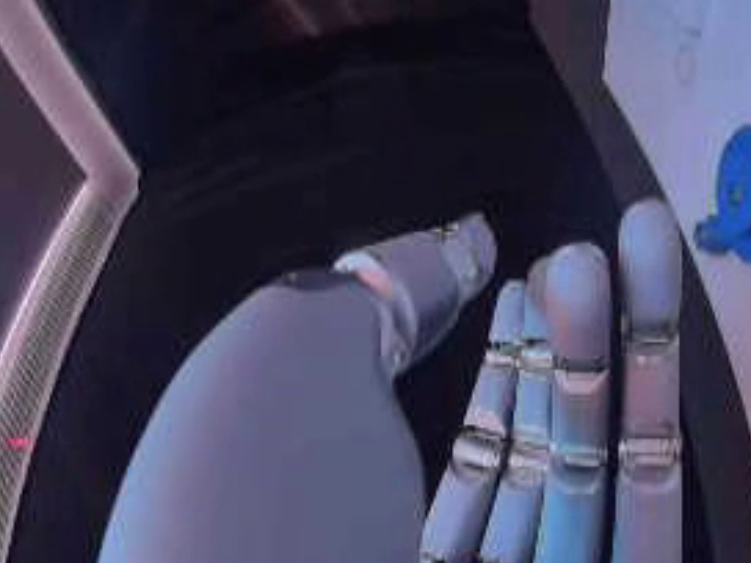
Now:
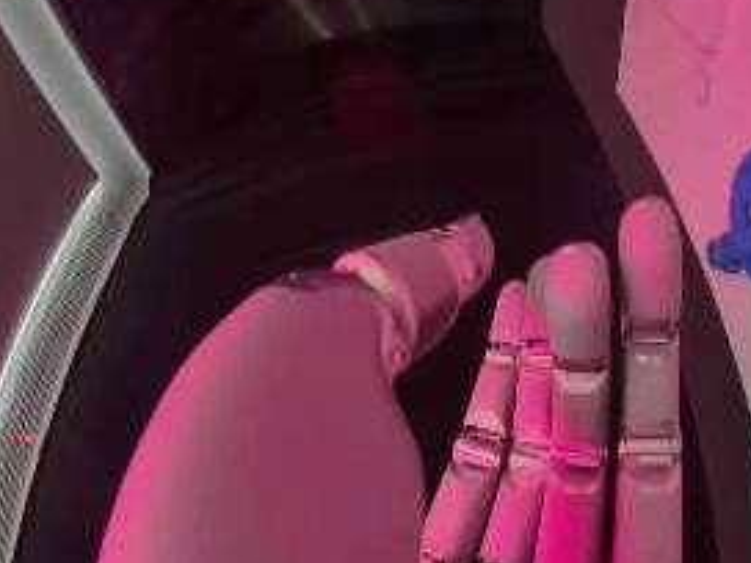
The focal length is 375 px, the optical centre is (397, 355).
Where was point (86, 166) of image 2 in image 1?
[75, 167]
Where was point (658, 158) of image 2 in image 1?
[645, 144]
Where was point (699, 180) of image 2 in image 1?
[686, 163]
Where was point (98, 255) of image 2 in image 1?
[88, 255]
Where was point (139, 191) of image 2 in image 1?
[128, 191]
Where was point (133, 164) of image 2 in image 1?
[123, 163]
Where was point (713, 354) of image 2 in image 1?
[702, 339]
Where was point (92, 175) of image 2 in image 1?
[81, 175]
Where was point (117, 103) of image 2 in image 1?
[106, 103]
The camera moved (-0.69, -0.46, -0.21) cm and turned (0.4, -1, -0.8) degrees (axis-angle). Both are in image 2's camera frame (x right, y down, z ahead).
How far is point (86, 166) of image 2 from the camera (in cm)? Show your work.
In image 1: (75, 167)
Lens distortion: too large to triangulate
Depth by eye ≈ 122.7 cm
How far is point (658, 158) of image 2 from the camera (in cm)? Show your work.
In image 1: (645, 144)
Lens distortion: too large to triangulate
Depth by eye ≈ 27.6 cm
